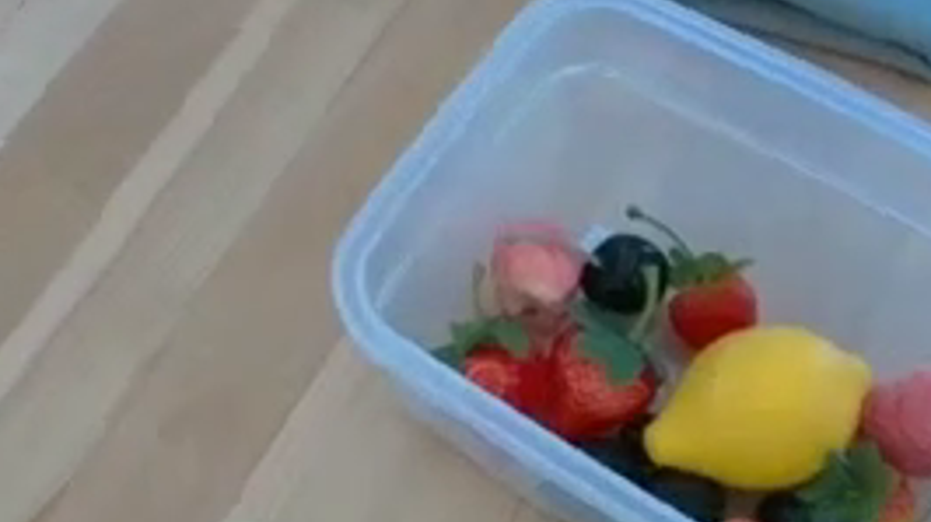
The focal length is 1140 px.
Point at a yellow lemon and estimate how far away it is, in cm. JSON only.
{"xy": [750, 429], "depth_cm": 29.7}
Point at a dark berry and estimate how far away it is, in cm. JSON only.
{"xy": [628, 261], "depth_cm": 33.0}
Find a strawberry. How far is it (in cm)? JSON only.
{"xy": [712, 306], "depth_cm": 32.9}
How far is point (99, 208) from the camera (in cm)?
37.8
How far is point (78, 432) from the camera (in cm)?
34.7
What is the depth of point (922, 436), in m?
0.304
